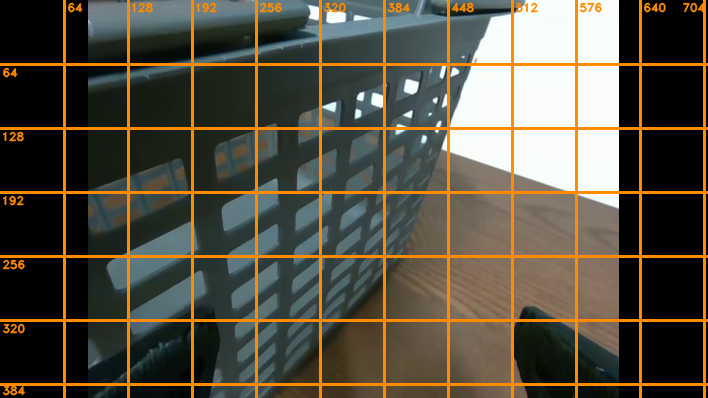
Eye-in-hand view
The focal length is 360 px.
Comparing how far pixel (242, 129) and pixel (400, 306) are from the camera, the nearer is pixel (242, 129).
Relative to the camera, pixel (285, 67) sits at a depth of 104 mm.
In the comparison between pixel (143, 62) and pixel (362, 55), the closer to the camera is pixel (143, 62).
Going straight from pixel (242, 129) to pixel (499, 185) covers 542 mm.
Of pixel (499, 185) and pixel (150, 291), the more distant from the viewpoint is pixel (499, 185).
